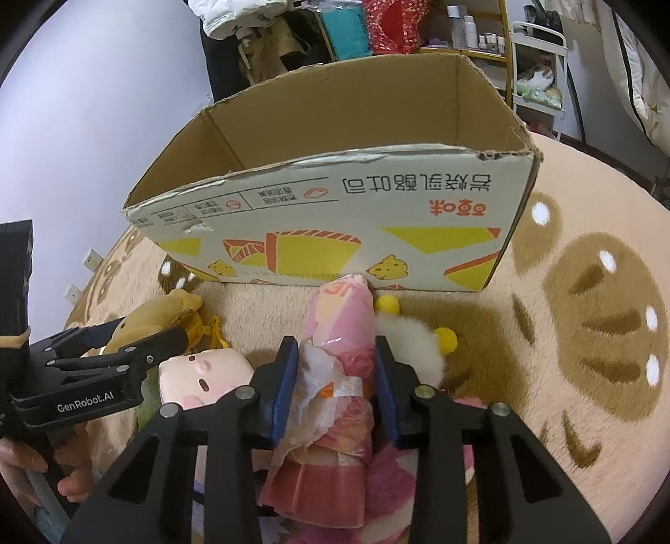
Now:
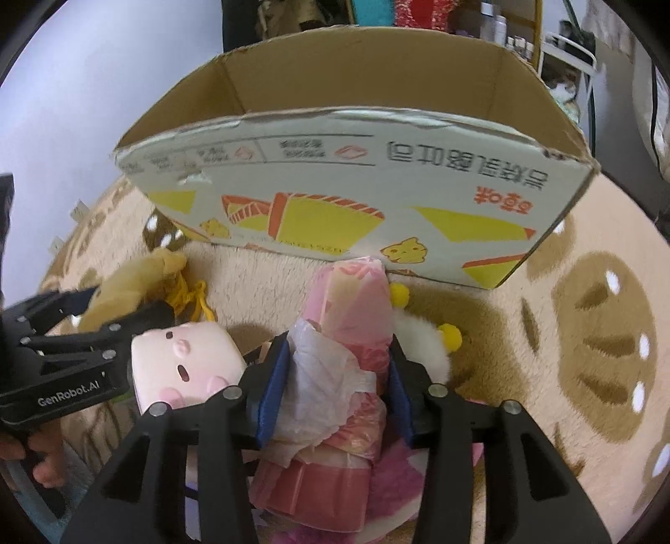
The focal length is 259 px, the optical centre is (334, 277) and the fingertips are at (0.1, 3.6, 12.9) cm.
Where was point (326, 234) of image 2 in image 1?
[316, 263]
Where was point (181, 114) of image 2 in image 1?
[179, 169]
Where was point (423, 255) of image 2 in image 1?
[405, 269]
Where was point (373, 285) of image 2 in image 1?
[354, 299]
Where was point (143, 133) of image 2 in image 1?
[147, 192]
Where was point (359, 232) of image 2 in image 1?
[343, 258]
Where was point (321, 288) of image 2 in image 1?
[313, 309]
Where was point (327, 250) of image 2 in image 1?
[321, 277]
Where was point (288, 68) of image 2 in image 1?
[271, 114]
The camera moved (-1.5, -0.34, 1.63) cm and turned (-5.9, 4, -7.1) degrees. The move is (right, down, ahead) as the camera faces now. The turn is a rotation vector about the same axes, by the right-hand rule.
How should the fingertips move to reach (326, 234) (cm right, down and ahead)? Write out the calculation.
Match in image 1: (316, 263)
Lens distortion: small
Corrected for the turn = (316, 263) rotated by (5.9, -4, 7.1) degrees = (301, 233)
Shift in x = 301 - 326 = -25 px
Pixels from centre = 301 - 334 = -33 px
Depth = (focal length * move right - pixels from centre * move ahead) / shift = (259 * (-1.5) - (-33) * 1.63) / (-25) = (-388.5 - (-53.79)) / (-25) = -334.71 / (-25) = 13.4 cm
Right of the camera = (x - centre x) * depth / focal length = (326 - 334) * 13.4 / 259 = -0.4 cm
Down from the camera = (y - centre y) * depth / focal length = (234 - 277) * 13.4 / 259 = -2.2 cm
Offset = (right, down, depth) - fingertips = (-0.4, -2.2, 13.4) - (0.1, 3.6, 12.9) = (-0.5, -5.8, 0.5) cm
Would the fingertips close on that exact spot? no
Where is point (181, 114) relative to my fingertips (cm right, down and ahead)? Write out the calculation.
Match in image 1: (179, 169)
Lens distortion: too large to triangulate
Depth by eye ≈ 14.7 cm
Right of the camera ≈ -12.1 cm
Down from the camera ≈ -12.9 cm
Offset = (right, down, depth) - fingertips = (-12.1, -12.9, 14.7) - (0.1, 3.6, 12.9) = (-12.2, -16.5, 1.8) cm
Would the fingertips close on that exact spot? no
